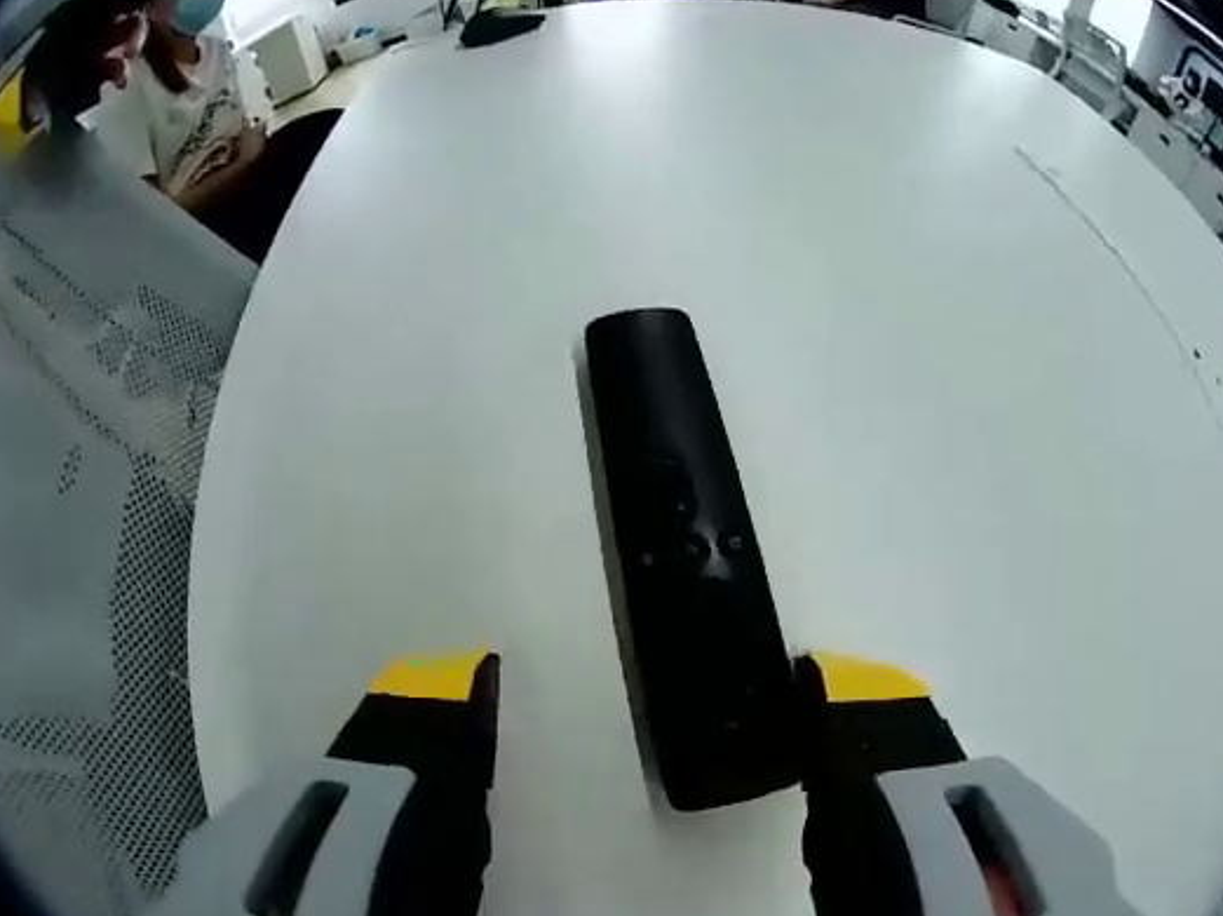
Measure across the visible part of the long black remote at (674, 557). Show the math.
True size ≈ 3.6 cm
Edges: (622, 567), (757, 543)
Size in the image = √((757 - 622)² + (567 - 543)²) = 137 px
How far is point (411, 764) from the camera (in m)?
0.062
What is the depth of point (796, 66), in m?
0.329
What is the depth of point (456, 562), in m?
0.134
